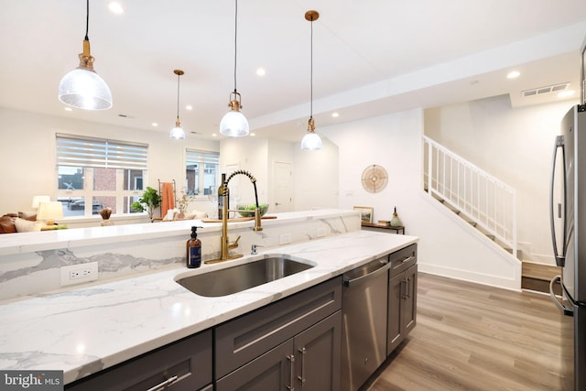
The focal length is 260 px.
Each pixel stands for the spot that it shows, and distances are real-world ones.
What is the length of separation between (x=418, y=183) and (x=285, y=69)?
110 inches

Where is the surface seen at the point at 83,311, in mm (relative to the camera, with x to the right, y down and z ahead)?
(-731, 406, 910)

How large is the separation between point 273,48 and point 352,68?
114cm

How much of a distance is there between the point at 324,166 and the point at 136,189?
4.82m

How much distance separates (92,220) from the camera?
5.77 m

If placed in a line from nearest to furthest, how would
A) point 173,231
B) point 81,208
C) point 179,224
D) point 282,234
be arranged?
point 173,231
point 179,224
point 282,234
point 81,208

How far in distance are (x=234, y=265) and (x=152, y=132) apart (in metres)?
6.43

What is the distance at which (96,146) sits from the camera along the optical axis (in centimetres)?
596

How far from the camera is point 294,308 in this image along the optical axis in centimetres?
117

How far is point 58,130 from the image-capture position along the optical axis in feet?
17.9

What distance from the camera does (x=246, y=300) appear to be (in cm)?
100

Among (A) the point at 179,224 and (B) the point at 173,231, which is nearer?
(B) the point at 173,231

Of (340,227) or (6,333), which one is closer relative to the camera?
(6,333)

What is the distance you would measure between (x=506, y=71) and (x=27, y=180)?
26.4 ft

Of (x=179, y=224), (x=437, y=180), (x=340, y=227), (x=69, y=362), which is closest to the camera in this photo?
(x=69, y=362)

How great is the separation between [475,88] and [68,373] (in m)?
4.56

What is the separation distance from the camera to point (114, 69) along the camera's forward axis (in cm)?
339

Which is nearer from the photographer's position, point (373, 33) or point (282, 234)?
point (282, 234)

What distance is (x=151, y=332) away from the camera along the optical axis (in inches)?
30.3

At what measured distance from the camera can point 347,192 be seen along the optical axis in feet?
17.4

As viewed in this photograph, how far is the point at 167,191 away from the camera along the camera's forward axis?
6672mm

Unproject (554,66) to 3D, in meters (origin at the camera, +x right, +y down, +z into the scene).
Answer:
(2.88, -1.42, 2.87)

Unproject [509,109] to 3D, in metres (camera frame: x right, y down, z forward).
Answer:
(3.68, -1.46, 4.43)
